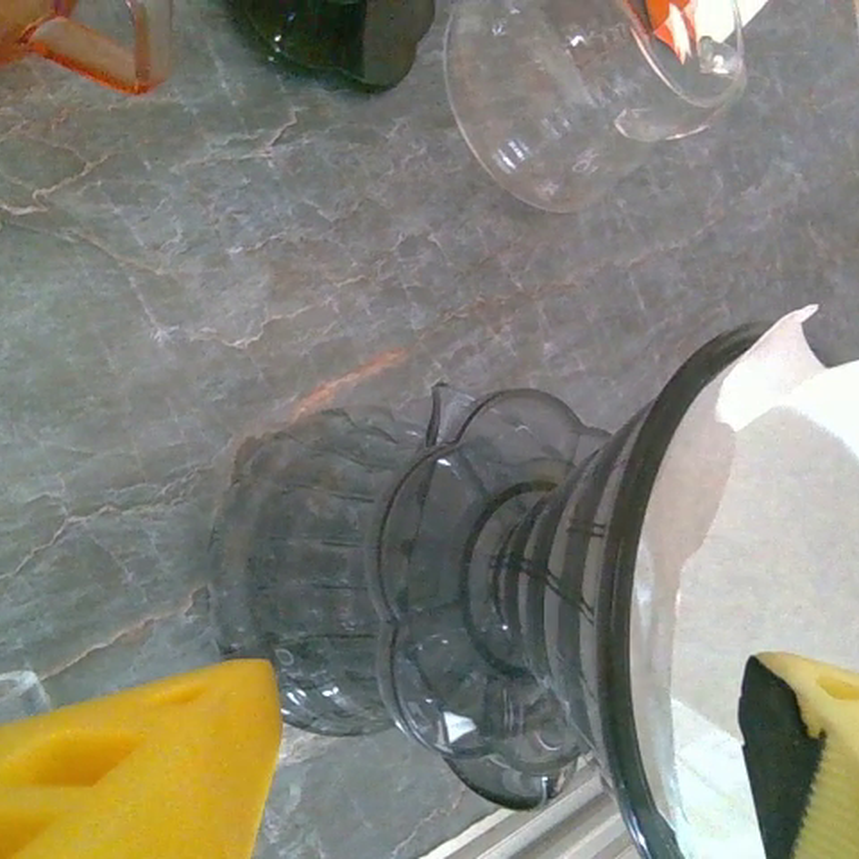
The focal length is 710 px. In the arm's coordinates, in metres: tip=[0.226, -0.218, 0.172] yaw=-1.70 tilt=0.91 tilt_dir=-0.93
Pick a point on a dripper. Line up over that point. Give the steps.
Dripper: at (491, 591)
Spot straight below the gripper: (152, 601)
Gap right in the image ≈ 0.047 m
Gap up in the image ≈ 0.006 m
Image right, in the arm's axes = (cos(yaw), sin(yaw)) = (cos(-1.70), sin(-1.70)) = (-0.129, -0.992)
Image up, in the arm's axes = (-sin(yaw), cos(yaw)) = (0.992, -0.129)
Move = gap right × image right + gap up × image up = 0.047 × (-0.129, -0.992) + 0.006 × (0.992, -0.129) = (0.000, -0.047) m
Goal = tip + move = (0.226, -0.218) + (0.000, -0.047) = (0.226, -0.265) m
Distance to move = √(0.000² + (-0.047)²) = 0.047 m
Lined up before the move (within 0.02 m)? 0.047 ≥ 0.02, so no
